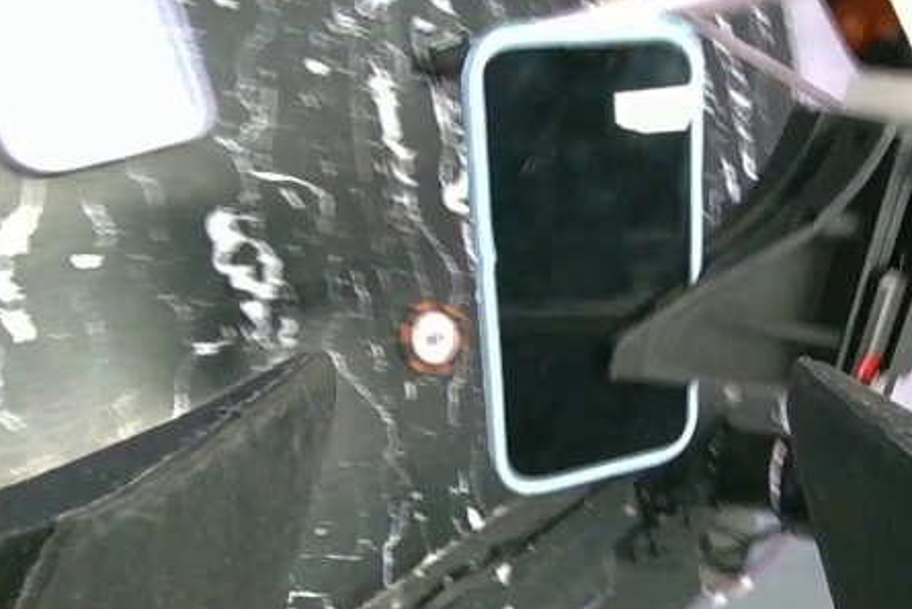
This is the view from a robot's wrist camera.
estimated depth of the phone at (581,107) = 24.0 centimetres
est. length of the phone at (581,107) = 15.1 centimetres
